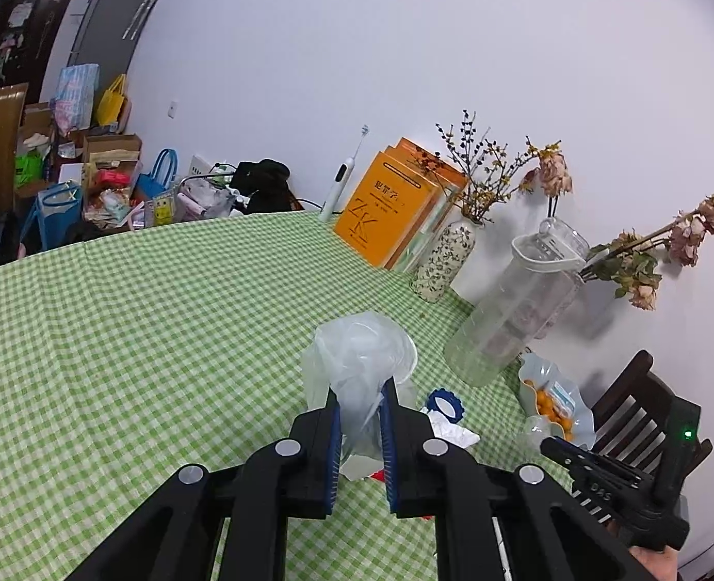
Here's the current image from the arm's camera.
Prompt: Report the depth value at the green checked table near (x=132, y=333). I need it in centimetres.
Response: 27 cm.

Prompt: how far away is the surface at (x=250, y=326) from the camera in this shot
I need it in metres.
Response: 0.37 m.

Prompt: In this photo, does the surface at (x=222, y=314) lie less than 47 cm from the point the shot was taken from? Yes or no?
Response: Yes.

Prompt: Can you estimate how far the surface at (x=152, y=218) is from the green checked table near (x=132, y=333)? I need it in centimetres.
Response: 52 cm.

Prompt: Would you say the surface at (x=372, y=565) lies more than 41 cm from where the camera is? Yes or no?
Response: No.

